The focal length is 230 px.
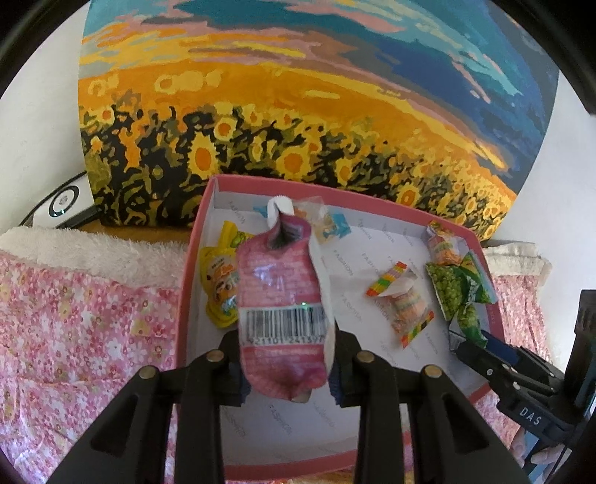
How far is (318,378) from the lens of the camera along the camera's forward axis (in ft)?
0.204

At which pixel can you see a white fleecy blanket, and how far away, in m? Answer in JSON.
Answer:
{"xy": [93, 249], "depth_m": 0.109}

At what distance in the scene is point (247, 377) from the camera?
0.212 ft

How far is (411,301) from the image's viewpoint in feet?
0.472

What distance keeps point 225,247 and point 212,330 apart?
5.0 centimetres

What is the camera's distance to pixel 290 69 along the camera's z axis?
0.102 metres

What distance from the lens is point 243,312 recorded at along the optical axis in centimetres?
6.9

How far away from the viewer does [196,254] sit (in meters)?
0.120

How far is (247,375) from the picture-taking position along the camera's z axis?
0.064 metres

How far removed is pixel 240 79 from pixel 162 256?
121 mm

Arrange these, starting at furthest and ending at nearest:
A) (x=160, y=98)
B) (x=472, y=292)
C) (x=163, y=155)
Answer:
(x=472, y=292) → (x=163, y=155) → (x=160, y=98)

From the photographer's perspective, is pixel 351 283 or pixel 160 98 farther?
pixel 351 283

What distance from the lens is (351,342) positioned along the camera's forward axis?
79 millimetres

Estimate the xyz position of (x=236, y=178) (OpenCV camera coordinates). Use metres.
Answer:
(-0.035, -0.050, 0.144)

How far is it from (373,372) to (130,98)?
18.9 cm

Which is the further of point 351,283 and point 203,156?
point 351,283

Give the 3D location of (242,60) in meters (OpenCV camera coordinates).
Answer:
(-0.027, -0.111, 0.094)

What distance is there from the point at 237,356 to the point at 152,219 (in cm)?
14.4
